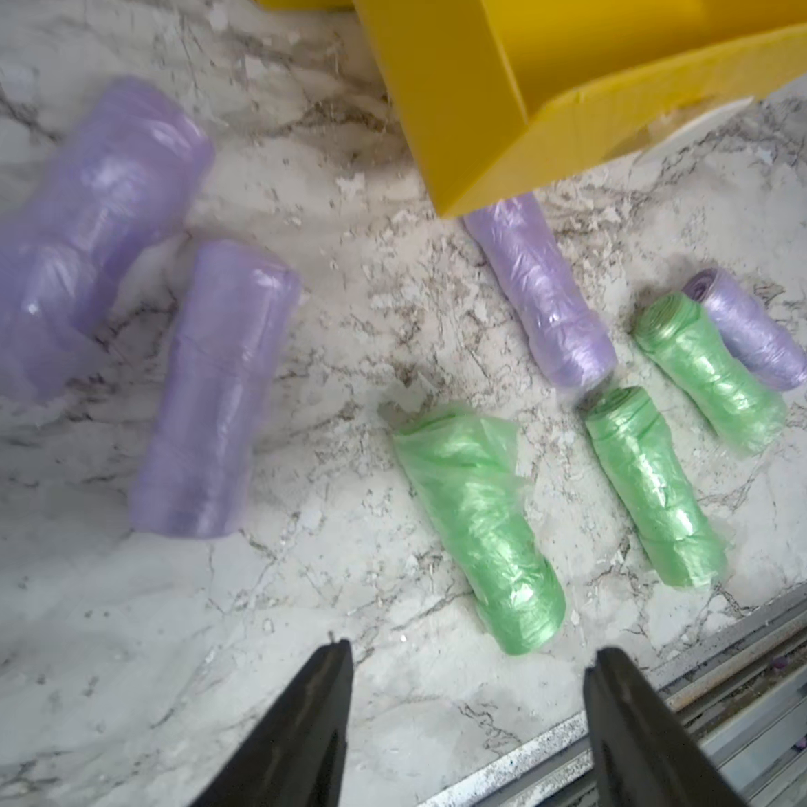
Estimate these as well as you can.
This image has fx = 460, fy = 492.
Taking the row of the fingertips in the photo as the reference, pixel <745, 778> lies below it.
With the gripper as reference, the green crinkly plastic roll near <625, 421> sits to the right.
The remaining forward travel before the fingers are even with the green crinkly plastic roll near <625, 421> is 6 inches.
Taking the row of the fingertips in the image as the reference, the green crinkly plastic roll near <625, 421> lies above it.
